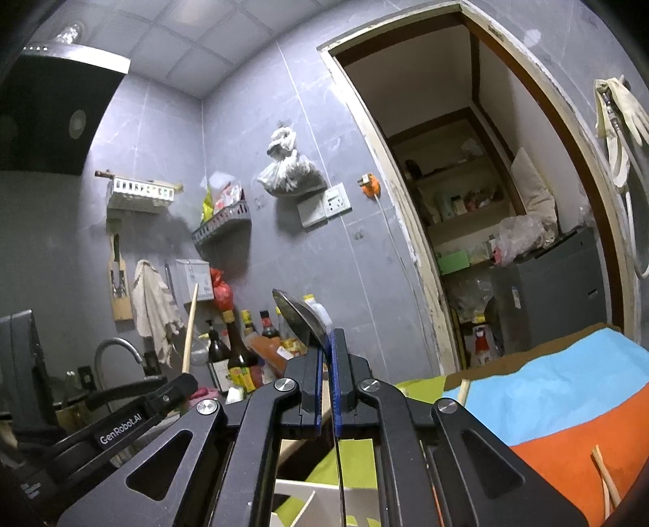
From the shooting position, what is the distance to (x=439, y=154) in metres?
1.738

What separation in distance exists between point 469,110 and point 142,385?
2430 mm

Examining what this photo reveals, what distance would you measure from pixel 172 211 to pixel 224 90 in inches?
30.80

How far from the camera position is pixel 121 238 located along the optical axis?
639 millimetres

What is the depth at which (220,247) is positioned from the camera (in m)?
0.998

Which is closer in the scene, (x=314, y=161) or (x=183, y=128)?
(x=314, y=161)

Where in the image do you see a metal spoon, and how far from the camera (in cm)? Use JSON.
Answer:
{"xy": [300, 316], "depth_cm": 11.3}

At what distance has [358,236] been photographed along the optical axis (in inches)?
28.22

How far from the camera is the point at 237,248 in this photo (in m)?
0.947

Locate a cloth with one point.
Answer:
(568, 405)

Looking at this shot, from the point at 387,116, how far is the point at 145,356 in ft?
7.465

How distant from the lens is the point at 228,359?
0.718 metres

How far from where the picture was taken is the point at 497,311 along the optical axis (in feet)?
3.935

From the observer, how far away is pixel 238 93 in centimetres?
97.8

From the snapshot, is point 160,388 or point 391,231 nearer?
point 160,388

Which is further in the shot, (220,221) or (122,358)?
(220,221)

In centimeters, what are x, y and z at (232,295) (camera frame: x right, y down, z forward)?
(-34.1, 9.4, 90.9)

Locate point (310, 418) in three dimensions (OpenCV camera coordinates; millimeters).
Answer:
(-4, 46, 67)

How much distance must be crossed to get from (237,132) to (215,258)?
584 millimetres
